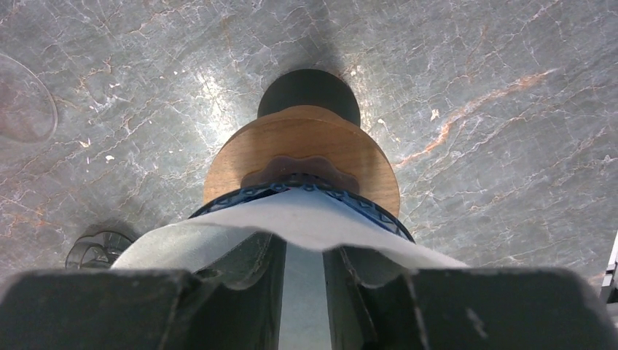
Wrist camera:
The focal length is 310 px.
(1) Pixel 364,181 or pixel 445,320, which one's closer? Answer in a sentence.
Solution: Out of pixel 445,320 and pixel 364,181, closest to the camera is pixel 445,320.
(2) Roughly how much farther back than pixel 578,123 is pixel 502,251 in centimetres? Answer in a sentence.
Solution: Subtracting the depth of pixel 578,123 from that of pixel 502,251 gives 7.6 centimeters.
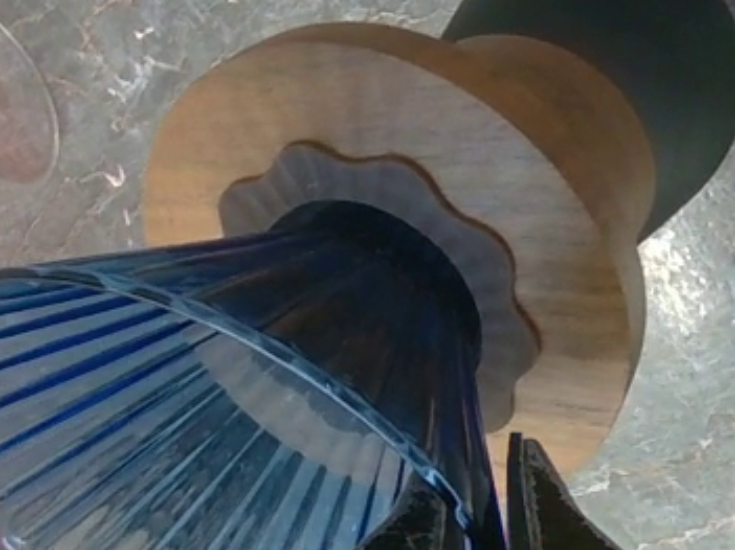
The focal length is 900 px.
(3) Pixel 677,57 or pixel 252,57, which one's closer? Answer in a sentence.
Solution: Out of pixel 252,57 and pixel 677,57, closest to the camera is pixel 252,57.
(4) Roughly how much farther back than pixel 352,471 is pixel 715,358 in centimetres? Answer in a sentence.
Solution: Subtracting the depth of pixel 352,471 from that of pixel 715,358 gives 13.0 centimeters.
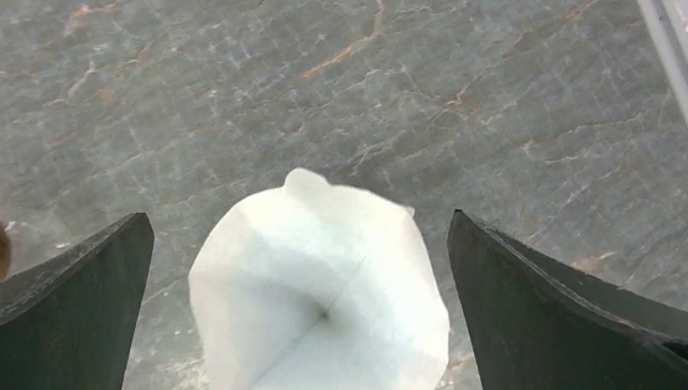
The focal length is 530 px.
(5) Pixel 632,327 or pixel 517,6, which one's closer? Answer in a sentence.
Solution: Out of pixel 517,6 and pixel 632,327, closest to the camera is pixel 632,327.
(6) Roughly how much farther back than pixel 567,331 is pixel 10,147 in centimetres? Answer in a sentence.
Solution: Subtracting the depth of pixel 567,331 from that of pixel 10,147 gives 38.2 centimeters.
